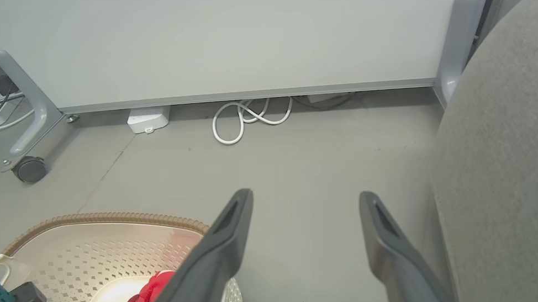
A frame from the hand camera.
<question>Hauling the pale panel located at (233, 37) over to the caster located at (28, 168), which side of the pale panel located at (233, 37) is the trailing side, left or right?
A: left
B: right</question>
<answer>B</answer>
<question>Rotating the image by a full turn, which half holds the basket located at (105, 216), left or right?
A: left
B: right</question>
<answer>A</answer>
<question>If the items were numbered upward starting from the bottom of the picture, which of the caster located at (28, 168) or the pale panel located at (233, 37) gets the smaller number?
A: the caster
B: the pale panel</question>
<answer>A</answer>
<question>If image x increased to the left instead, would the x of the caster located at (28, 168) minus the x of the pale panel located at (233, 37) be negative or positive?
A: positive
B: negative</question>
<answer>A</answer>
